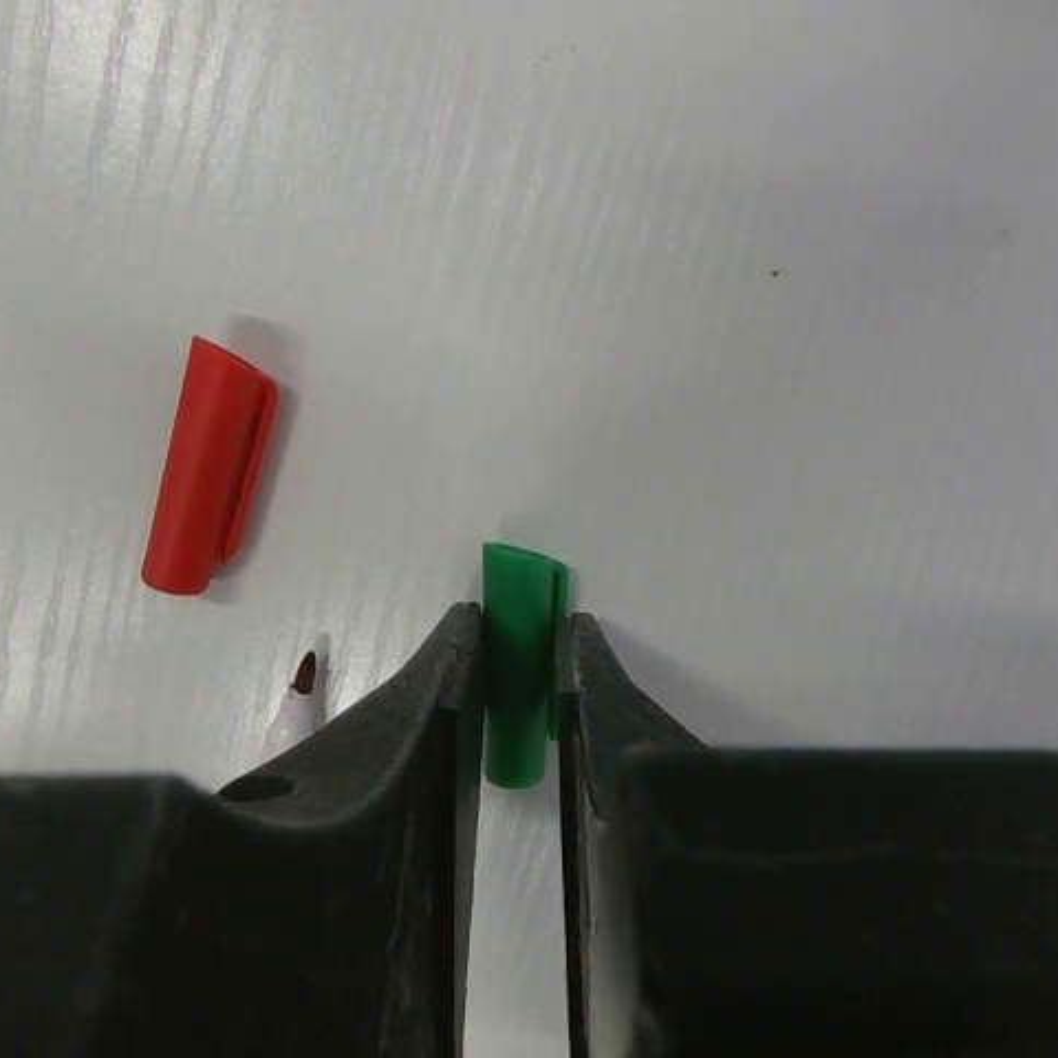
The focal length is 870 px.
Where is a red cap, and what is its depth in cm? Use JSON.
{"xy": [228, 402], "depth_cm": 13.8}
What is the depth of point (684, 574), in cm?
15.0
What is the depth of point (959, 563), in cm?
14.9
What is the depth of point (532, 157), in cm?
13.9
